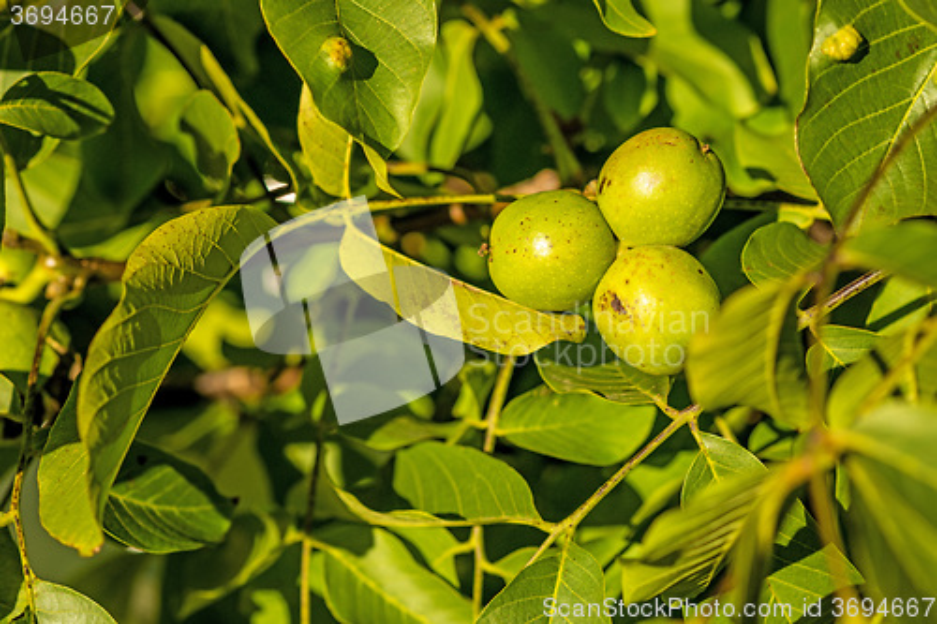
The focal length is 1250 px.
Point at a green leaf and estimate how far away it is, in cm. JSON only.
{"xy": [154, 326], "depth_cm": 38.2}
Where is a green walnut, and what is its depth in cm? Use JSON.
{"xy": [550, 250], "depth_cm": 41.0}
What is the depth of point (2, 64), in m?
0.453
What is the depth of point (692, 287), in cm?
40.0
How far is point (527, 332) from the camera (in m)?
0.416
